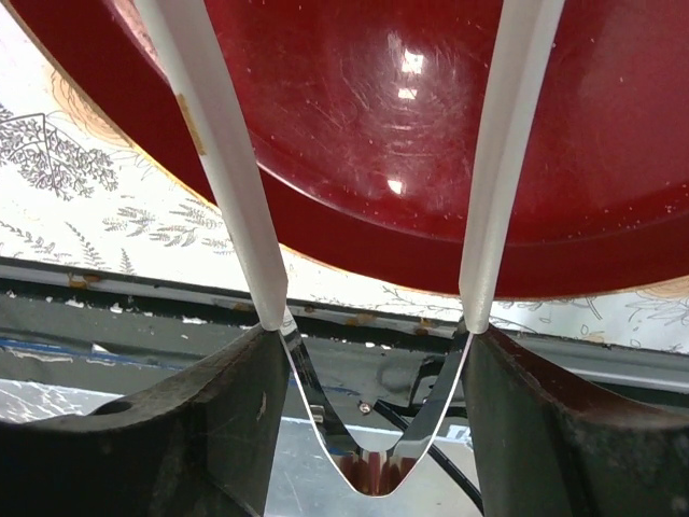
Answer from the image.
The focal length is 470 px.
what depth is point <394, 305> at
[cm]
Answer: 25.6 centimetres
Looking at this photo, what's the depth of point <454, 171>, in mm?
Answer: 181 millimetres
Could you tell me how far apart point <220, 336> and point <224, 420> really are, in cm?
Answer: 22.5 centimetres
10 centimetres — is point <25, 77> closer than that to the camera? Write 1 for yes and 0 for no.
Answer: 0
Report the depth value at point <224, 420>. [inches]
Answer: 3.4 inches
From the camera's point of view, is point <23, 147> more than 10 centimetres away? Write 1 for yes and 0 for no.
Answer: 1
